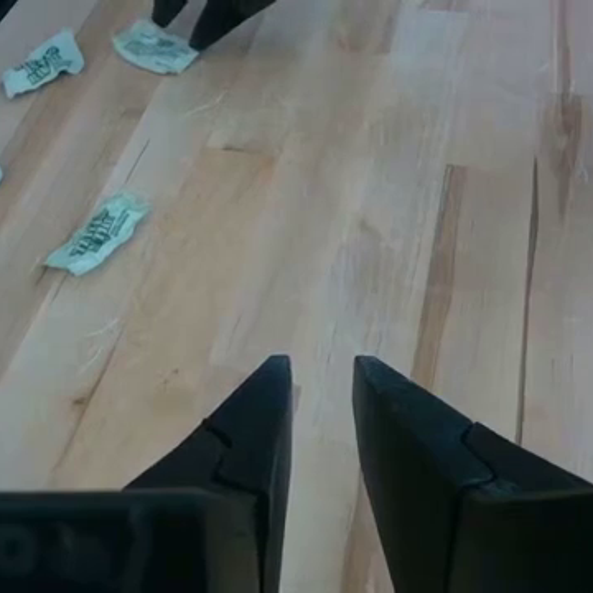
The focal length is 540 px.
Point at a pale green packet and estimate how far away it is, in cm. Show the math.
Location: (107, 231)
Endpoints: (66, 269), (139, 198)
Apparent size = √((139 − 66)² + (269 − 198)²) = 102 px
Physical size ≈ 5.4 cm
Depth = focal length × physical size / apparent size = 540 × 5.4 / 102 = 28.6 cm
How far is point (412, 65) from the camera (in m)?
0.32
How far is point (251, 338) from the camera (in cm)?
24.0
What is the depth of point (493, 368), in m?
0.22
